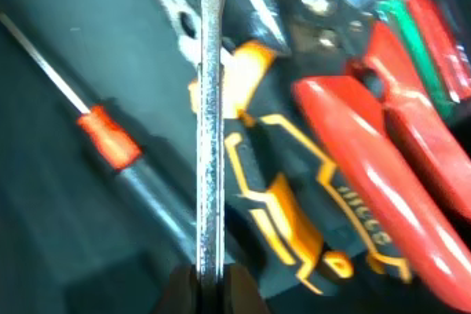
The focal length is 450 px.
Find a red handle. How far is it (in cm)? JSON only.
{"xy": [340, 106], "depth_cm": 13.4}
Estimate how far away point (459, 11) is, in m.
0.176
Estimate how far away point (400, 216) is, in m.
0.137
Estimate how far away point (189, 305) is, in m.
0.074
